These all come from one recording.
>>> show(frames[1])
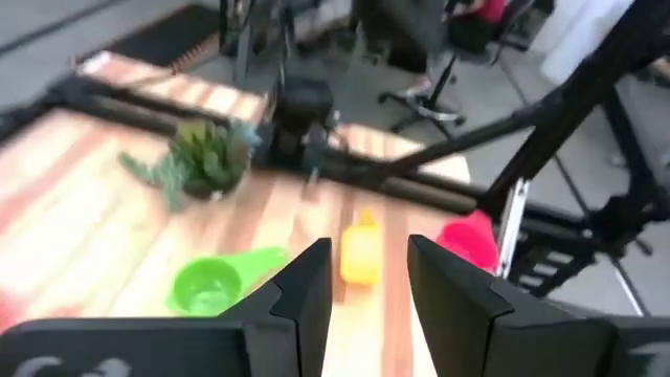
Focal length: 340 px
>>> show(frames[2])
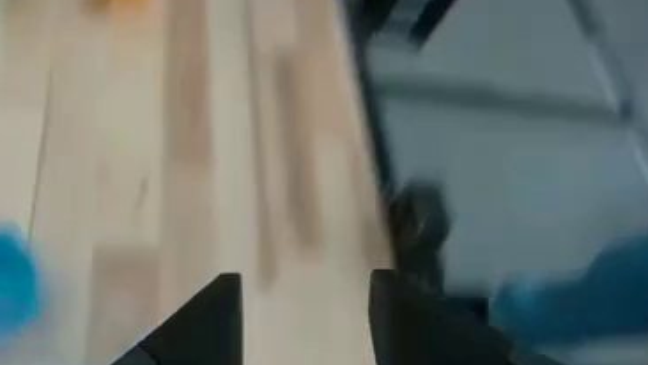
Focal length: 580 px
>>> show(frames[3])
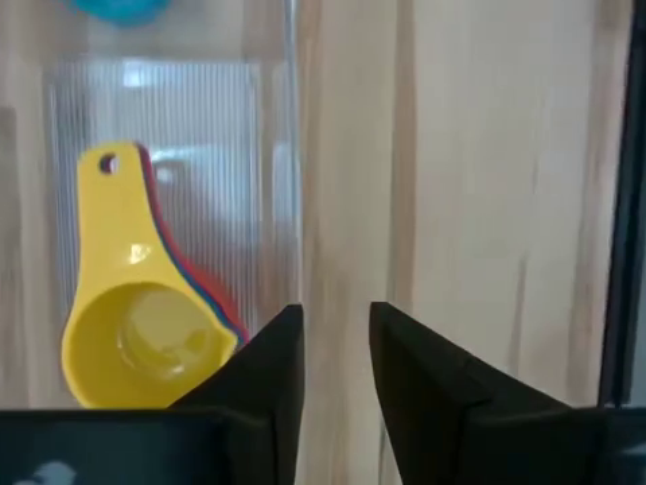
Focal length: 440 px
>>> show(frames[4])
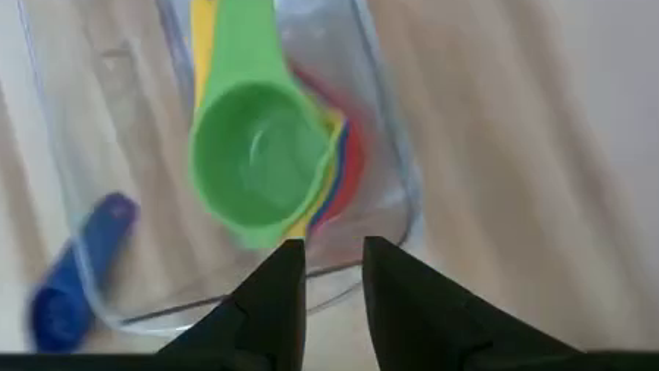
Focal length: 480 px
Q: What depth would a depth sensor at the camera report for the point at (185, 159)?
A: approx. 316 millimetres
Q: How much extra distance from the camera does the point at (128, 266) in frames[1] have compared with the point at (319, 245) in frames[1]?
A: approx. 292 millimetres
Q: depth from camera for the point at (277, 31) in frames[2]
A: approx. 566 millimetres
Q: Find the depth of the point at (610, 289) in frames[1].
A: approx. 1846 millimetres
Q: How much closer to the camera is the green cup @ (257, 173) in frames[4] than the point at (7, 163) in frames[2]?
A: 128 millimetres
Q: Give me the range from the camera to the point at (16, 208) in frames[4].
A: approx. 367 millimetres
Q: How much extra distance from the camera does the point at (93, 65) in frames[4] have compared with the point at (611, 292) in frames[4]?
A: approx. 92 millimetres
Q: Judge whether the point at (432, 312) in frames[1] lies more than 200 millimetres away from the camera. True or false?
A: false
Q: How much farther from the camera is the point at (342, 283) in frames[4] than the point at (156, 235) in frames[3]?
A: 86 millimetres
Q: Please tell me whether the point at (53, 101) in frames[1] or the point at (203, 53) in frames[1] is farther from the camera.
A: the point at (203, 53) in frames[1]
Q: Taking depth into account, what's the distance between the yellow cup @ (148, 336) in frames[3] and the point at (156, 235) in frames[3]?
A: approx. 80 millimetres
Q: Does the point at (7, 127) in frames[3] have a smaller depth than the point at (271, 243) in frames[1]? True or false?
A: true
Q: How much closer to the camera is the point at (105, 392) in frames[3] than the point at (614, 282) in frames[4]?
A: 37 millimetres
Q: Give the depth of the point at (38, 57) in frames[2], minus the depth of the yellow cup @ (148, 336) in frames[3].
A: 209 millimetres
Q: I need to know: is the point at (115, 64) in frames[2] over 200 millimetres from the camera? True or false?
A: true
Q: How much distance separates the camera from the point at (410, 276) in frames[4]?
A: approx. 85 millimetres
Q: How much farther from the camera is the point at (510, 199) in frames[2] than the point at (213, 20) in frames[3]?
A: 1521 millimetres
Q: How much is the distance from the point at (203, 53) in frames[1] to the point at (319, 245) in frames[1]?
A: approx. 2725 millimetres
